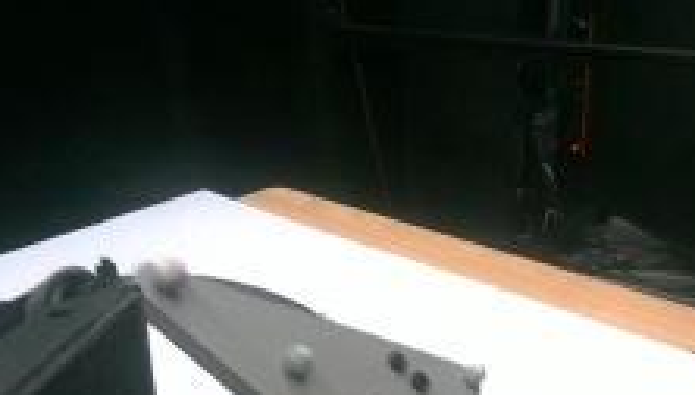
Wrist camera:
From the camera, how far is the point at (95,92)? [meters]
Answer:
1.233 meters
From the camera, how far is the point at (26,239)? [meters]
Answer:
1.187 meters
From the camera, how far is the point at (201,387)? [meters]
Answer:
0.428 meters
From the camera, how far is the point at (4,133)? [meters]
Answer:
1.139 meters
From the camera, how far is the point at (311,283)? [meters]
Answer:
0.553 meters
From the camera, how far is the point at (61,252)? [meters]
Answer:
0.636 meters
